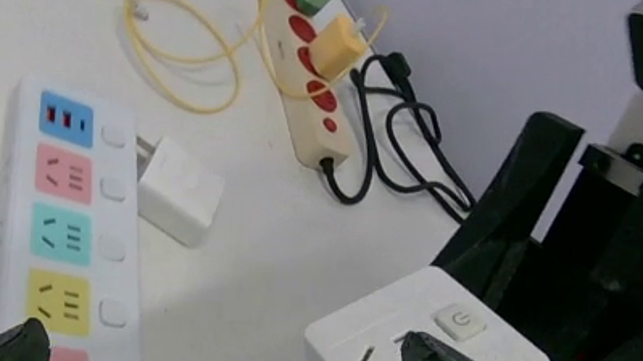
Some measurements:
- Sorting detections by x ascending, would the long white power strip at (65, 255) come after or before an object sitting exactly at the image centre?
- before
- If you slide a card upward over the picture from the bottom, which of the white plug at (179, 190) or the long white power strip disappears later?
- the white plug
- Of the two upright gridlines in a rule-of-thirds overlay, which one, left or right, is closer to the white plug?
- left
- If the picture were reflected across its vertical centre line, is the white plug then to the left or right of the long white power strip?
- left
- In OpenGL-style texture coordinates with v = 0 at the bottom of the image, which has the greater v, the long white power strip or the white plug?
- the white plug
